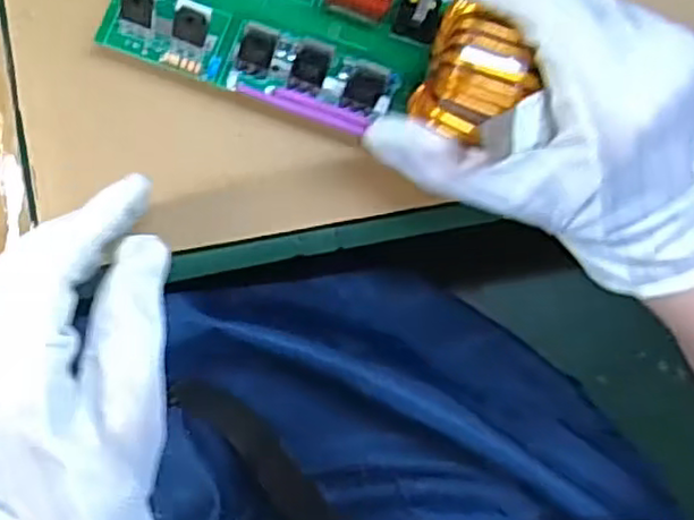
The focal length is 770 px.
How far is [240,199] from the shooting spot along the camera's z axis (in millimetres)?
352

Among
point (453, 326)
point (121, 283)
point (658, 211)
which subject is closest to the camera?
point (121, 283)

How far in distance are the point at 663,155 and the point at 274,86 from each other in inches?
5.99

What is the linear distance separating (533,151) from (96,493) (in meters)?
0.198

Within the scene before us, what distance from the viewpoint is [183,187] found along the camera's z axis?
344 mm

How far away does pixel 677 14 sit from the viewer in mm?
390

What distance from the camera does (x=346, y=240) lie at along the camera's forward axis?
0.366 metres

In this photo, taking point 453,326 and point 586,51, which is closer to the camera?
point 586,51

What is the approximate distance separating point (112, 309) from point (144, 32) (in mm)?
128

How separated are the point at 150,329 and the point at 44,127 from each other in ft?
0.402

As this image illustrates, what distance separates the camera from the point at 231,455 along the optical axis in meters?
0.452

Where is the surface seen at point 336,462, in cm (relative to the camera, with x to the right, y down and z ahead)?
(-1.0, 11.3, 45.8)

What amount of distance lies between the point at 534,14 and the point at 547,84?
0.083 ft

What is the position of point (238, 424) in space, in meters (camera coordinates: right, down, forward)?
(-0.064, 0.092, 0.445)

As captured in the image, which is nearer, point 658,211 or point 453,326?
point 658,211

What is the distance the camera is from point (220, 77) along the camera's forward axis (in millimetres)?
326

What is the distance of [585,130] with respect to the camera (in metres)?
0.281

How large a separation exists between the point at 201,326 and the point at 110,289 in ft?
0.432

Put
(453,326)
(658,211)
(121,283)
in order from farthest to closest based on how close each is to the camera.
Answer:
(453,326), (658,211), (121,283)

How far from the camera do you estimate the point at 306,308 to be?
1.450ft

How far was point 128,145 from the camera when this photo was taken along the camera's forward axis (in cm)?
34.1

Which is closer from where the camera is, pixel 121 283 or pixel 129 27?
pixel 121 283

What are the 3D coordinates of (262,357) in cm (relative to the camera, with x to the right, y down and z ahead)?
(-4.7, 5.1, 41.5)
